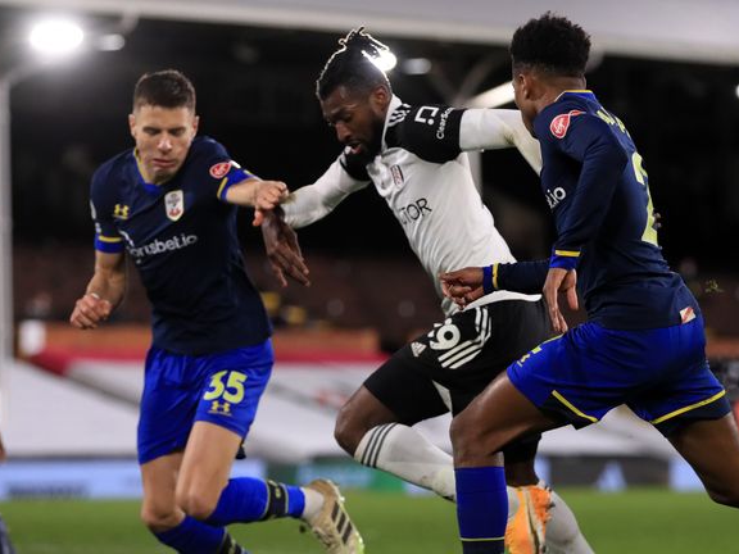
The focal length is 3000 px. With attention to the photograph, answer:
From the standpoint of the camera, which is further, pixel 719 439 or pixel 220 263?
pixel 220 263

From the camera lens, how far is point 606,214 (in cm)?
920

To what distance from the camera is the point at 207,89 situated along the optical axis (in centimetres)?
5704

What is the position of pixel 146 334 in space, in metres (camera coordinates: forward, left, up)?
(45.33, 3.37, -0.86)

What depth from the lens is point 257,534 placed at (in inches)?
815

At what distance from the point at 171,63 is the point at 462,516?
42.4 m

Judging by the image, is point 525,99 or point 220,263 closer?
point 525,99

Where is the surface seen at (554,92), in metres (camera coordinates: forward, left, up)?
(9.73, -0.60, 0.60)

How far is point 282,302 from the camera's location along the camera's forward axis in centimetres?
5051

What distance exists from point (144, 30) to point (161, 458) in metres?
25.5

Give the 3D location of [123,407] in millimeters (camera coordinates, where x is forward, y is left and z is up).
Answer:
(39638, 3250, -1722)

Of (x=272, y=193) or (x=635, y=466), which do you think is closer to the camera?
(x=272, y=193)

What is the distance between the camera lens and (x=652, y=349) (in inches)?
372

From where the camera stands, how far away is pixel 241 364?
39.3 ft

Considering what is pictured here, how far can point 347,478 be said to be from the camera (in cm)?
3381

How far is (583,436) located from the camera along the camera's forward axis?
42489mm

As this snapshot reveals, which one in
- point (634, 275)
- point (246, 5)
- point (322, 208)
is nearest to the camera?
point (634, 275)

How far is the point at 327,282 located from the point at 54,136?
591 cm

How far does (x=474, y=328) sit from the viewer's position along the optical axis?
11.1 m

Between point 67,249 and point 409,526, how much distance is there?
31.9 m

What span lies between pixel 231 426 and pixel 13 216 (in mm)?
43301

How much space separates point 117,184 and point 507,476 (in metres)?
2.25

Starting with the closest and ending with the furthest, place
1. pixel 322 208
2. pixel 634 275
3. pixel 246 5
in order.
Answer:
pixel 634 275 < pixel 322 208 < pixel 246 5
